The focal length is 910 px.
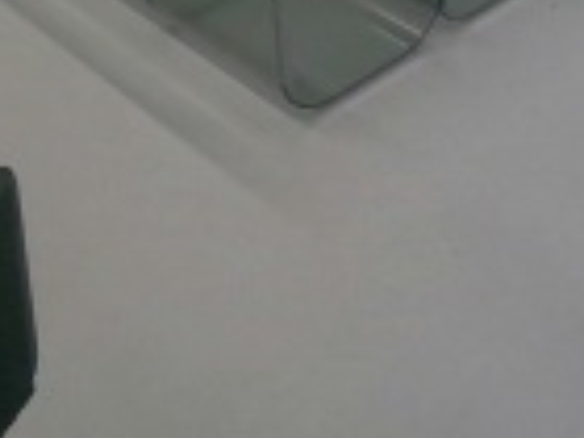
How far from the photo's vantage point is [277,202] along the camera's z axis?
0.727ft

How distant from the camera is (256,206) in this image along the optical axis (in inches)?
8.71

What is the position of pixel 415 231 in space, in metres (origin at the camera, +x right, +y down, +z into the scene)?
(0.029, 0.003, 0.213)

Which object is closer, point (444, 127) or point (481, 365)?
point (481, 365)

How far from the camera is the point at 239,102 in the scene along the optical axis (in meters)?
0.25

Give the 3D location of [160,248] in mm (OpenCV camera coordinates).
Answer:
(-29, 6, 212)

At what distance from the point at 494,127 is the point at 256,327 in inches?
3.46

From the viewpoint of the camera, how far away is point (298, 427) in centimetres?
17.9

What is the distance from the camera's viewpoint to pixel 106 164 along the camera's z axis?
23.3 centimetres

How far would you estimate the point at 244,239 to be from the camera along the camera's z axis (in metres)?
0.21

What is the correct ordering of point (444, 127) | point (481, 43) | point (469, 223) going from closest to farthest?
1. point (469, 223)
2. point (444, 127)
3. point (481, 43)

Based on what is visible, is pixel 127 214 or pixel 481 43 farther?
pixel 481 43

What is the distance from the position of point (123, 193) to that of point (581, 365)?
0.374ft

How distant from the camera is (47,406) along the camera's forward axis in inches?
7.29

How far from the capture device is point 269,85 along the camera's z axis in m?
0.24

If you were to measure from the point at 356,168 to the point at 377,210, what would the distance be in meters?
0.01

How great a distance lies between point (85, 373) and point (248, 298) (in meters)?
0.04

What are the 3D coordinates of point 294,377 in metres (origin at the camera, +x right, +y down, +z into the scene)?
(0.001, 0.032, 0.187)

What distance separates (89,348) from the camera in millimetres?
194

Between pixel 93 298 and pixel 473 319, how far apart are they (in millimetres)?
82

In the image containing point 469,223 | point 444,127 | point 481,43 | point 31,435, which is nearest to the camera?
point 31,435

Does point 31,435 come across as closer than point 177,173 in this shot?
Yes

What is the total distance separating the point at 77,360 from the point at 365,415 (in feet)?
0.20
